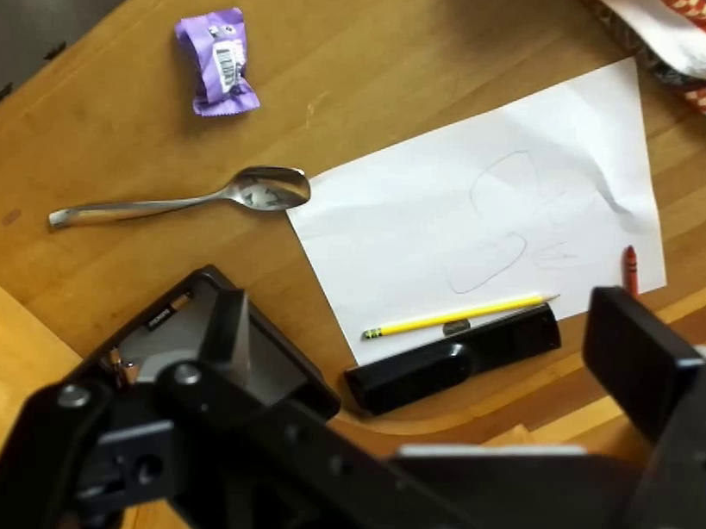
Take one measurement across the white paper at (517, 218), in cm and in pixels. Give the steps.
Real span: about 28.1 cm
Edge pixels: (323, 291), (649, 170)
Apparent span = sqrt((649 - 323)^2 + (291 - 170)^2) = 348 px
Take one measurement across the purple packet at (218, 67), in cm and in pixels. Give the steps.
Real span: about 6.9 cm
Edge pixels: (206, 14), (229, 116)
Apparent span = sqrt((229 - 206)^2 + (116 - 14)^2) = 105 px
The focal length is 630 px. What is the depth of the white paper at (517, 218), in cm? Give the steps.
Distance from the camera = focal length * real span / apparent span = 630 * 28.1 / 348 = 50.9 cm
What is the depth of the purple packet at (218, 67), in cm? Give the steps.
Distance from the camera = focal length * real span / apparent span = 630 * 6.9 / 105 = 41.4 cm
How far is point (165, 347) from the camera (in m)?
0.559
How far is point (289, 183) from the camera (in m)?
0.477
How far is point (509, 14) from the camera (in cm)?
43.8
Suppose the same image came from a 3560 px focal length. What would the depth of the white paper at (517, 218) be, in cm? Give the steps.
Distance from the camera = focal length * real span / apparent span = 3560 * 28.1 / 348 = 287.5 cm
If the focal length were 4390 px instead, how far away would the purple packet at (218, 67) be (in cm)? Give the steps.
Distance from the camera = focal length * real span / apparent span = 4390 * 6.9 / 105 = 288.5 cm
